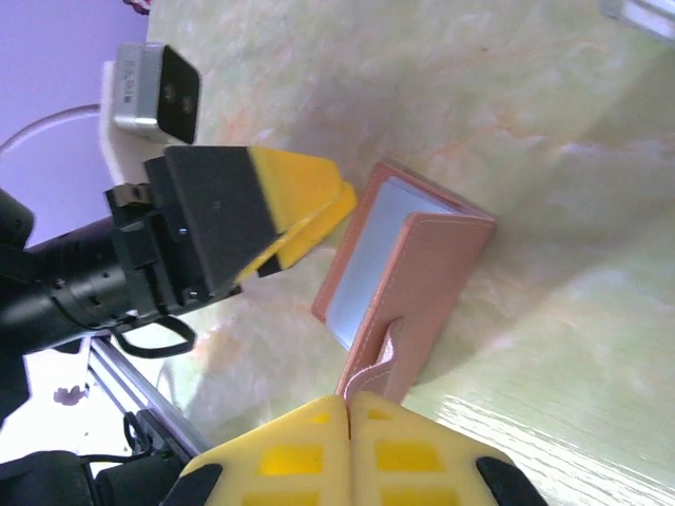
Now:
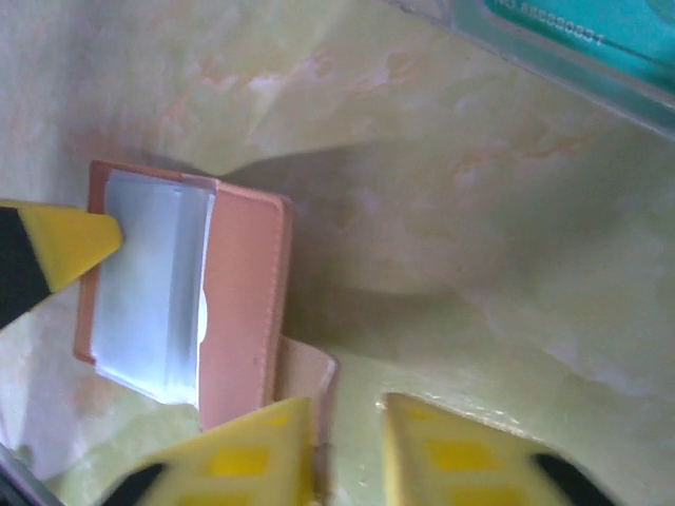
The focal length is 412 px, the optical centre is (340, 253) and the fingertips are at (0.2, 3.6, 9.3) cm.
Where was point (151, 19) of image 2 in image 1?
[433, 64]
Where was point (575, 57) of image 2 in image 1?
out of view
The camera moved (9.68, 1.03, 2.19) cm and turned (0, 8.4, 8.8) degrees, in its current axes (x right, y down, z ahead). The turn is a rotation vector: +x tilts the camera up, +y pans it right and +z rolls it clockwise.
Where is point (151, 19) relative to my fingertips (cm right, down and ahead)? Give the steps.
Match in image 1: (433, 64)
Lens distortion: small
Corrected for the turn = (433, 64) rotated by (0, -8.4, -8.8) degrees = (342, 60)
Disparity in x = 342 - 151 = 191 px
Pixels from centre = 342 - 340 = 2 px
Depth = (focal length * move right - pixels from centre * move ahead) / disparity = (412 * 9.68 - 2 * 2.19) / 191 = (3988.16 - 4.38) / 191 = 3983.78 / 191 = 20.9 cm
Right of the camera: about -9.7 cm
Down from the camera: about -12.1 cm
From the fingertips = (right, down, depth) - fingertips = (-9.7, -12.1, 20.9) - (0.2, 3.6, 9.3) = (-9.9, -15.7, 11.6) cm
Between the fingers? no
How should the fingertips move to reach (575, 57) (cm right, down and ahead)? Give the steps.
Match in image 1: out of view, so can't triangulate
Depth by eye: about 9.1 cm
Right of the camera = (x - centre x) * depth / focal length = (575 - 340) * 9.1 / 412 = 5.2 cm
Down from the camera = (y - centre y) * depth / focal length = (57 - 253) * 9.1 / 412 = -4.3 cm
From the fingertips = (right, down, depth) - fingertips = (5.2, -4.3, 9.1) - (0.2, 3.6, 9.3) = (5.0, -7.9, -0.2) cm
Between the fingers? no
